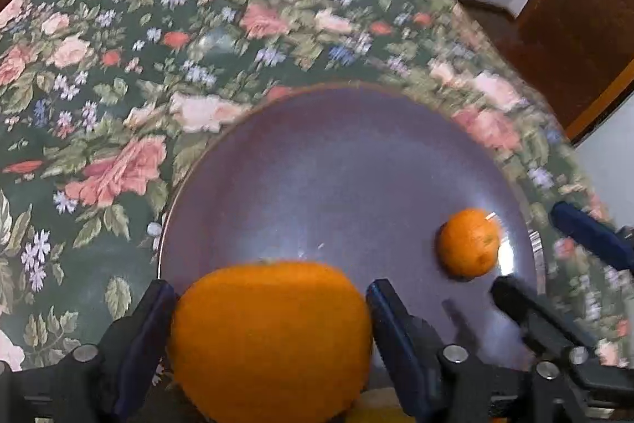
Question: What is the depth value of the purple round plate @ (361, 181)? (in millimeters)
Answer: ~167 mm

